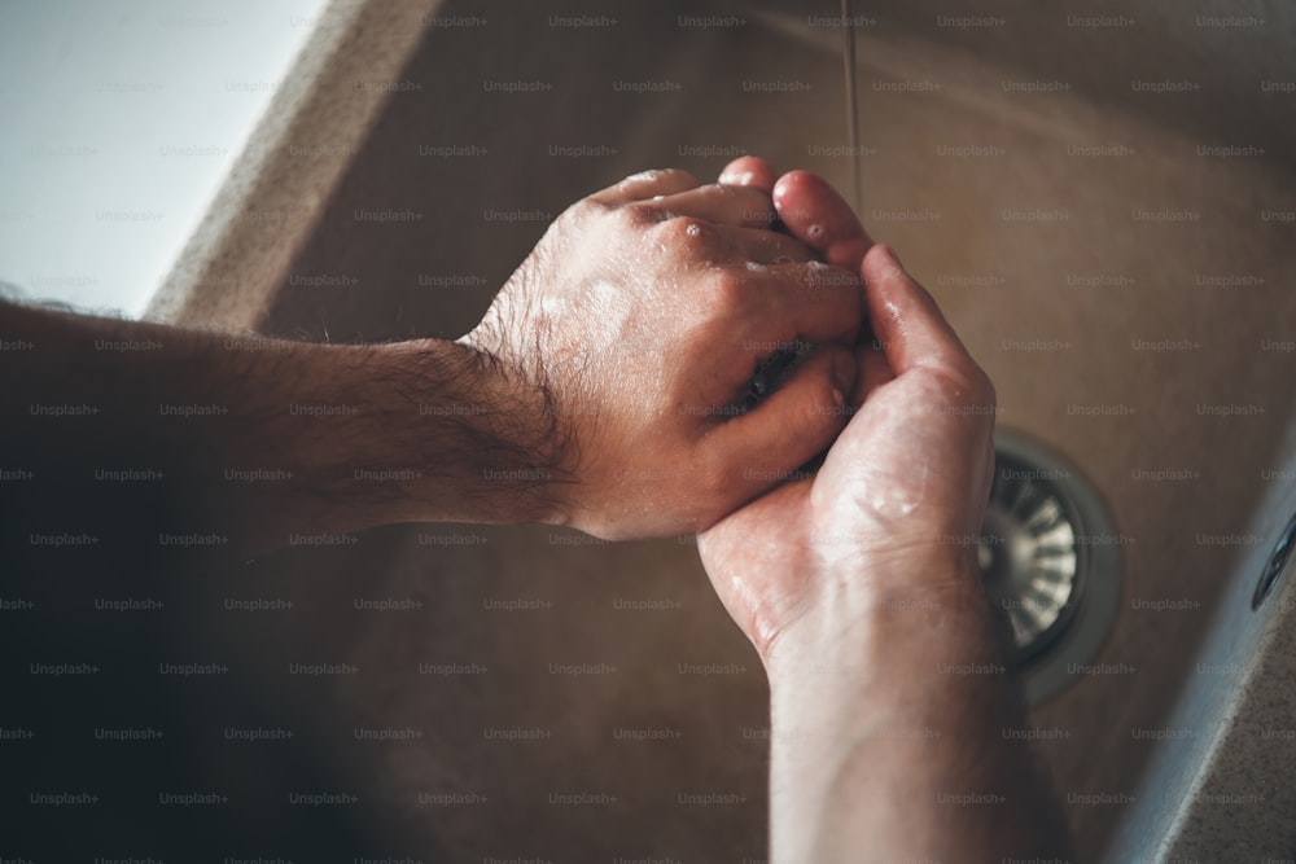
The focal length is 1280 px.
### Tell me how far into the scene the spot at (140, 147) sits, measured from the camera.
around 545 mm

### Tell me how far into the scene the spot at (506, 724) sits, measured from the camera.
around 582 mm

### Tell me how far into the scene the metal drain strainer sits, measured from the camera.
around 563 mm

### Tell me how far into the scene the spot at (434, 52) sits, measured from the camera.
around 550 mm

### Tell me how far into the scene the spot at (1249, 183) sits, measured from the camera.
around 590 mm

### how far apart the spot at (140, 147) and the metal drain strainer @ (1047, 562)
around 433 mm

